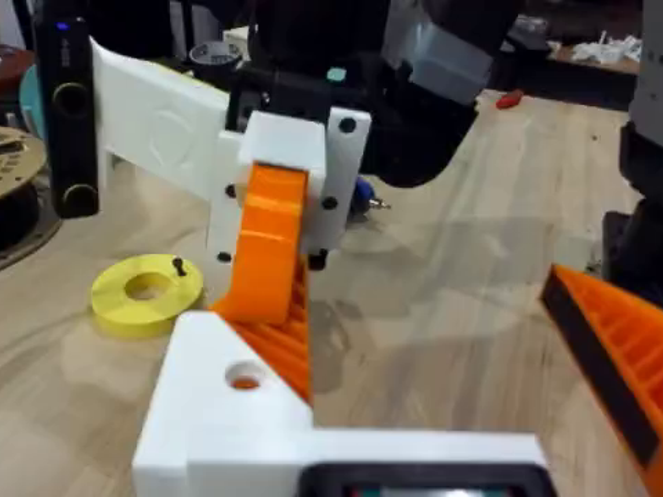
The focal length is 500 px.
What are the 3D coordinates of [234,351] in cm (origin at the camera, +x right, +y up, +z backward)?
(-2.9, -3.0, -14.6)

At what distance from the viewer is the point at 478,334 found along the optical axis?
404 mm

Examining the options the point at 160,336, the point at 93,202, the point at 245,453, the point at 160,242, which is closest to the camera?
the point at 245,453

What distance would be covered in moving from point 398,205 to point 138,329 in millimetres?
313

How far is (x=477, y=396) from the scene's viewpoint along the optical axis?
35.3 centimetres

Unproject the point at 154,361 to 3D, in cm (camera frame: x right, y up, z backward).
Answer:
(-12.9, -8.2, -35.9)

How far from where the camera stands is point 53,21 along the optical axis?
0.833 ft

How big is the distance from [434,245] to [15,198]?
396 millimetres

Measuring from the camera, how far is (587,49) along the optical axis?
1758 mm

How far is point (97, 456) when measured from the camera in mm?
296

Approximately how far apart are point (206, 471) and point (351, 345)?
285mm

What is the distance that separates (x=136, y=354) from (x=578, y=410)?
0.314m

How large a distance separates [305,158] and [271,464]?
11.3 centimetres

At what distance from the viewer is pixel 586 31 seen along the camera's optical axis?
6.133 feet

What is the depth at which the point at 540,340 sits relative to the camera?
0.404 metres

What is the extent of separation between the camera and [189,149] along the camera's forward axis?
260 millimetres

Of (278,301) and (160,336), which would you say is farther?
(160,336)

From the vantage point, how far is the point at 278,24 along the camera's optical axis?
28.3 centimetres

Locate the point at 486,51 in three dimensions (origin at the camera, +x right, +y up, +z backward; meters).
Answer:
(0.090, 0.114, -0.297)

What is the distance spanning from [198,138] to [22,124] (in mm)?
504

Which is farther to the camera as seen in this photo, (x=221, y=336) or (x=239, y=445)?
(x=221, y=336)

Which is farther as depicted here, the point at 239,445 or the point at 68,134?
the point at 68,134

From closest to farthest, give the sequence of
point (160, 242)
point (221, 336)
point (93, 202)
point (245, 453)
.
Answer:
point (245, 453)
point (221, 336)
point (93, 202)
point (160, 242)
